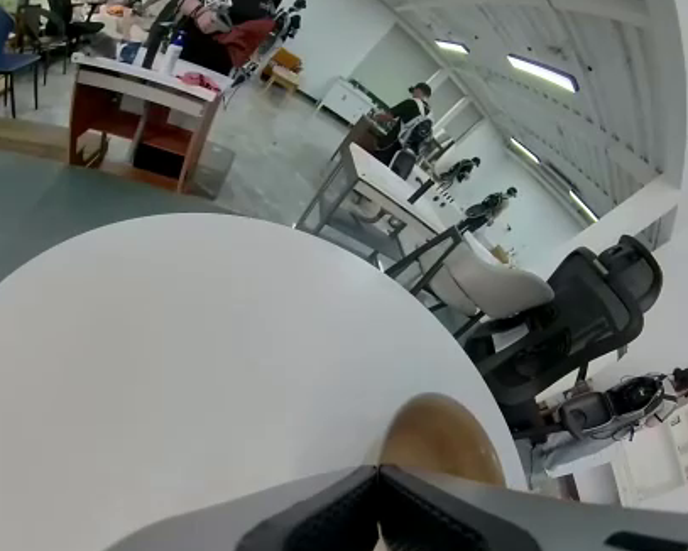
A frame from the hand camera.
How far is point 450,119 located from point 536,203? Give it in m. Just the number. -> 2.62
What depth would a depth sensor at the camera report for point 536,203? Give it in m. Just the number. -> 4.28
How far is the bowl at 445,443 from me, looking through this camera? Give it in m. Just the number. -> 0.14
In terms of distance from the camera, by what margin does point 538,129 exceed point 256,420? Give it in m. Just the number. -> 3.63
The bowl at 445,443 and point 293,161: distance? Give it in m. Just the number. -> 3.02
What's the as-the-crow-flies distance from point 347,403 to point 538,129? Give it in m. Just the number. -> 5.73
